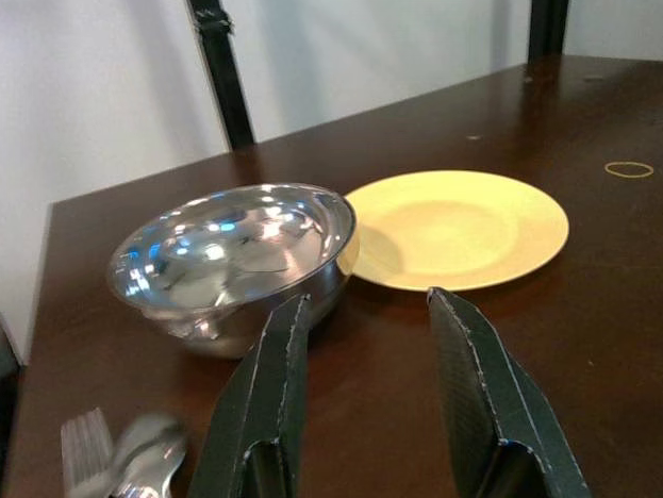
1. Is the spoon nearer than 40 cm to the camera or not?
yes
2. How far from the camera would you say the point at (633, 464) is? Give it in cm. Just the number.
19.2
